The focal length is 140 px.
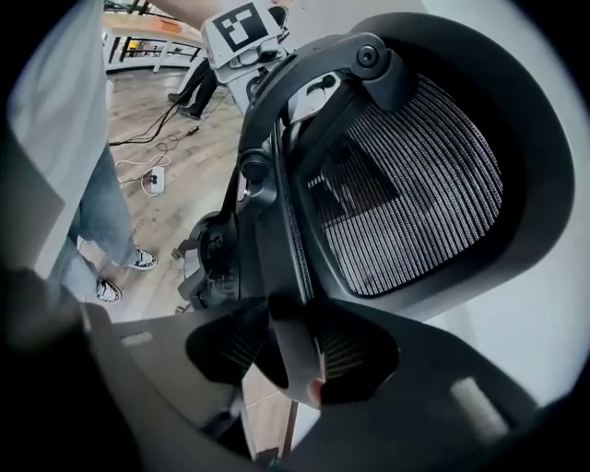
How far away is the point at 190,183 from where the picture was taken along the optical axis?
3.305 ft

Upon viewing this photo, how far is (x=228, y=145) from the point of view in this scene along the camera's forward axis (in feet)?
4.977

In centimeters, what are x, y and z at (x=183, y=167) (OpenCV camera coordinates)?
(-100.1, -59.0, 98.6)

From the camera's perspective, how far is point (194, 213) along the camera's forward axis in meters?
0.976

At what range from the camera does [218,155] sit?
4.402 ft

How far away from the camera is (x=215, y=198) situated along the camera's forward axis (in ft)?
3.841

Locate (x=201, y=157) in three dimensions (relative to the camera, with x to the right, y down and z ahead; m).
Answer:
(-0.958, -0.775, 1.162)

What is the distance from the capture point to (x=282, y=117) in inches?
7.78

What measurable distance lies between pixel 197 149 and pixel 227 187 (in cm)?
53.3

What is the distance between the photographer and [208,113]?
1.394 meters

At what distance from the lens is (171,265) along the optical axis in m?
0.730

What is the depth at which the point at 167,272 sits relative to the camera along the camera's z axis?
2.286ft

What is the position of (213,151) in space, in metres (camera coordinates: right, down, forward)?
(-0.919, -0.914, 1.303)
